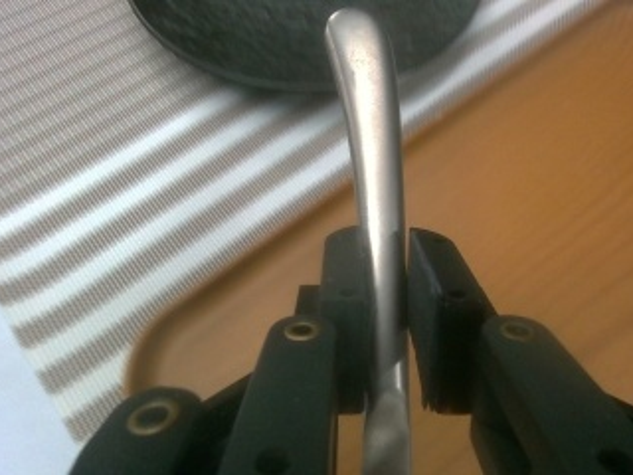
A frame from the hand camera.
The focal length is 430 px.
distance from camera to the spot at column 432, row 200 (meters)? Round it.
0.21 m

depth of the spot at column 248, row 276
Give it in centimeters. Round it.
19 cm

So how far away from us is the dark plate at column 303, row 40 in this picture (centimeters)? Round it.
24 cm

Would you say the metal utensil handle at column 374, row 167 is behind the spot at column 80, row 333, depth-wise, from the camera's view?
no

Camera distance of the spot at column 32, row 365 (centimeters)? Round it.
18 cm

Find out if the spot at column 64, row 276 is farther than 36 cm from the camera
no

